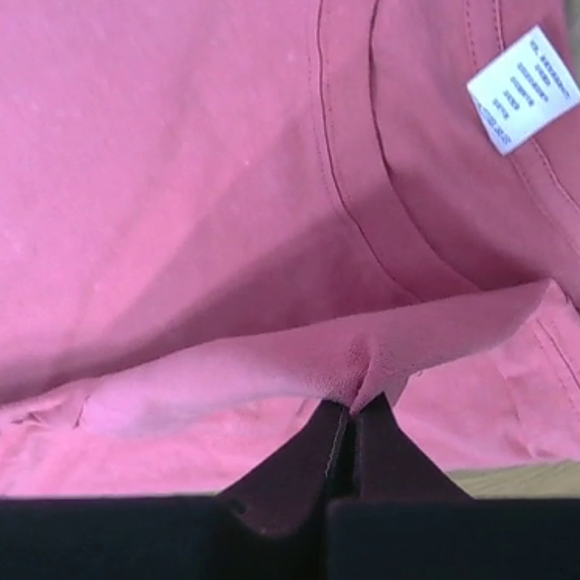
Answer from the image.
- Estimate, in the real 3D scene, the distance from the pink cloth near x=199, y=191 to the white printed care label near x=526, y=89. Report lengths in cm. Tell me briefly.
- About 12.9 centimeters, straight-line.
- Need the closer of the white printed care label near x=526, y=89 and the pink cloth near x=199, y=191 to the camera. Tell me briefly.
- the white printed care label
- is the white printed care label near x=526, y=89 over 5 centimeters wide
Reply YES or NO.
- NO.
